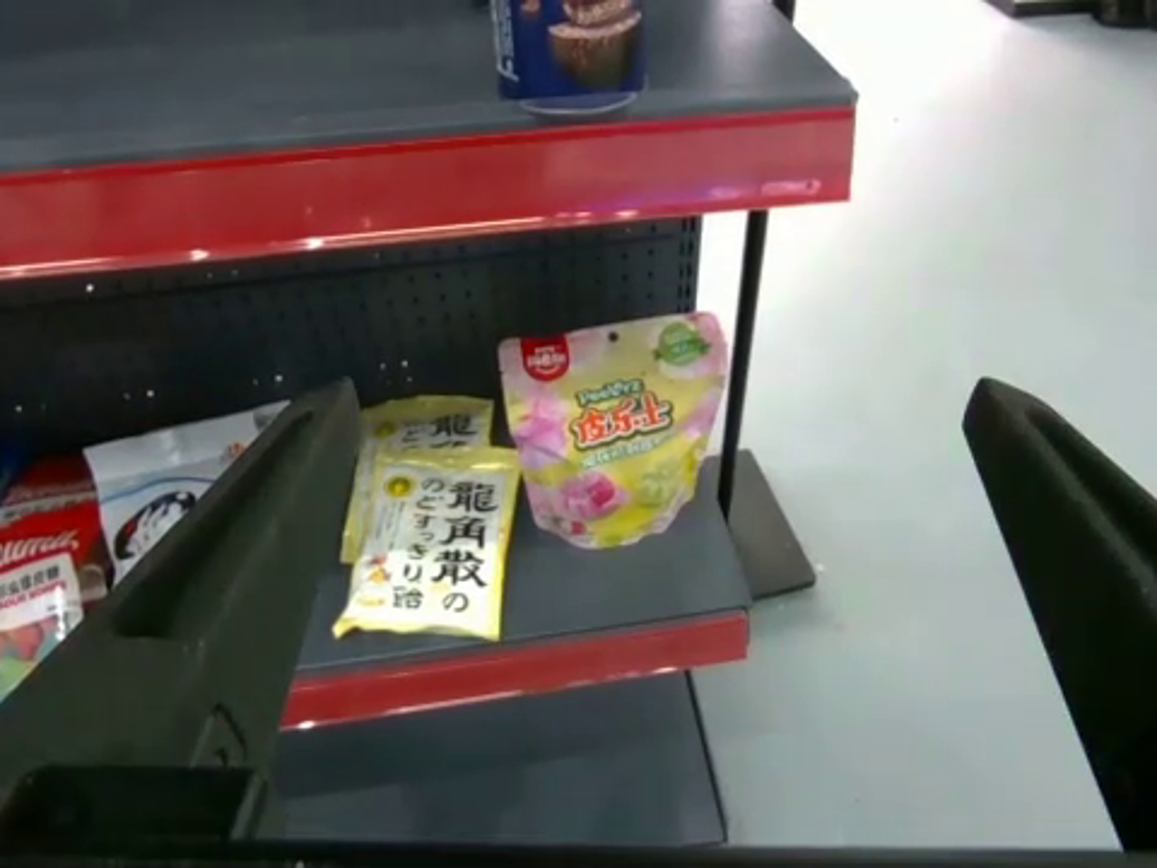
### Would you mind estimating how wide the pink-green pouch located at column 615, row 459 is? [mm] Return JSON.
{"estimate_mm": 160}

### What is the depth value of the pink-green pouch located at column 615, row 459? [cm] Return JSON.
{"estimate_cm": 64.3}

